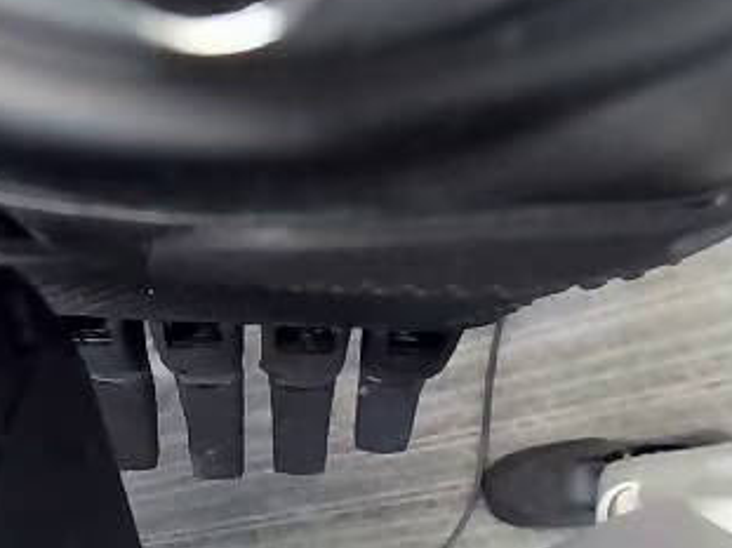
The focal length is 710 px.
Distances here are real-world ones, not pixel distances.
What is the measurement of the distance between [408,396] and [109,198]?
4.04 inches

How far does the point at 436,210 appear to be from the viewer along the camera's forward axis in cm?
6.4

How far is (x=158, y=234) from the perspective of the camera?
64 millimetres

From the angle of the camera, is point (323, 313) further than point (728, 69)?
Yes

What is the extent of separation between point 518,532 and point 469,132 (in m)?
0.652

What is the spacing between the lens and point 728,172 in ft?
0.225

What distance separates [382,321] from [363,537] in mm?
672

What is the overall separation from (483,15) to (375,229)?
19 millimetres

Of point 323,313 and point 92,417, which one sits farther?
point 323,313

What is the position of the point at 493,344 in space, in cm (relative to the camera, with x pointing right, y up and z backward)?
(11.5, -6.6, -66.0)

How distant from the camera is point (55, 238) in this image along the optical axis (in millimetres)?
64

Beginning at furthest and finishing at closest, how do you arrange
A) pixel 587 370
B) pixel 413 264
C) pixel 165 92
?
pixel 587 370 → pixel 413 264 → pixel 165 92

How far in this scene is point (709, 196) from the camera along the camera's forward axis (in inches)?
2.78

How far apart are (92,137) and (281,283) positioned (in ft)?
0.099

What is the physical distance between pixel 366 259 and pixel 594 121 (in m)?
0.023

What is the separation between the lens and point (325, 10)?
51 mm

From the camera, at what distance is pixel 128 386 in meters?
0.132

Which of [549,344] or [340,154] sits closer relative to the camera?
[340,154]

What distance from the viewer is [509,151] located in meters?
0.061

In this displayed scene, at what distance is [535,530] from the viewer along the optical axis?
640 millimetres

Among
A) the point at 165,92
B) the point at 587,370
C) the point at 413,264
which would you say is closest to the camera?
the point at 165,92

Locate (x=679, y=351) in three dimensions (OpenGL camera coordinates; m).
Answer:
(0.255, -0.067, -0.613)

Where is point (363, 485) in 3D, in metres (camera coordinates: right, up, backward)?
(-0.002, -0.219, -0.711)
